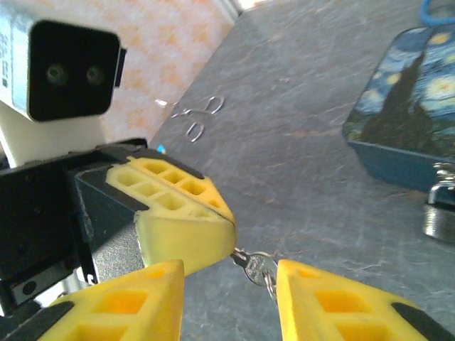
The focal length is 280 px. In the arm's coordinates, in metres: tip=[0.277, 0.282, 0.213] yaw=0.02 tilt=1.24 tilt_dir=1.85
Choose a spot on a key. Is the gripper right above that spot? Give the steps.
Key: pixel (252, 266)
Where the gripper would land: below the image
Error right in the image ≈ -0.007 m
Error up in the image ≈ 0.011 m
Image right, in the arm's axes = (cos(yaw), sin(yaw)) = (cos(0.02), sin(0.02)) = (1.000, 0.020)
Image up, in the arm's axes = (-sin(yaw), cos(yaw)) = (-0.020, 1.000)
Move = error right * image right + error up * image up = -0.007 * (1.000, 0.020) + 0.011 * (-0.020, 1.000) = (-0.007, 0.011) m
New position = tip + move = (0.277, 0.282) + (-0.007, 0.011) = (0.270, 0.293) m
Length of the move = sqrt((-0.007)^2 + 0.011^2) = 0.013 m
Lined up (within 0.02 m)? 0.013 < 0.02, so yes
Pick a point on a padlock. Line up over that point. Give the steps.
Padlock: pixel (441, 209)
Where the gripper would land: below the image
Error right in the image ≈ 0.077 m
Error up in the image ≈ 0.077 m
Image right, in the arm's axes = (cos(yaw), sin(yaw)) = (cos(0.02), sin(0.02)) = (1.000, 0.020)
Image up, in the arm's axes = (-sin(yaw), cos(yaw)) = (-0.020, 1.000)
Move = error right * image right + error up * image up = 0.077 * (1.000, 0.020) + 0.077 * (-0.020, 1.000) = (0.075, 0.079) m
New position = tip + move = (0.277, 0.282) + (0.075, 0.079) = (0.352, 0.361) m
Length of the move = sqrt(0.075^2 + 0.079^2) = 0.109 m
Lined up before the move (within 0.02 m)? 0.109 >= 0.02, so no
